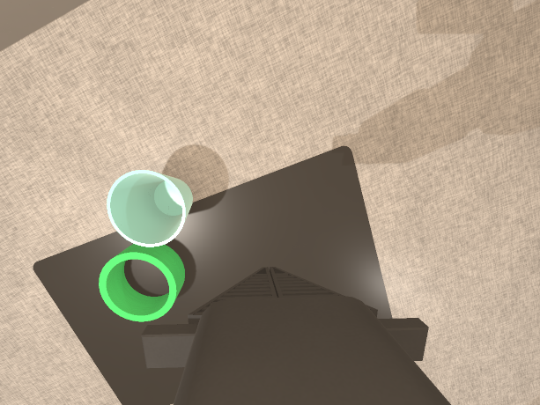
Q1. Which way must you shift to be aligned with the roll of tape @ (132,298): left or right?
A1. Left

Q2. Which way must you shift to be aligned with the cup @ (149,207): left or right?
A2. Left

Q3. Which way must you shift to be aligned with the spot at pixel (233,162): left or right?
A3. Left

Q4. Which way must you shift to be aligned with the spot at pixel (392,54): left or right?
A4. Right

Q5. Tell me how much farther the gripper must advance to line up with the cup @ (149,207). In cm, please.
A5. Approximately 18.1 cm

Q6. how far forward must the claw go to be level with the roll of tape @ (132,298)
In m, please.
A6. Approximately 0.184 m

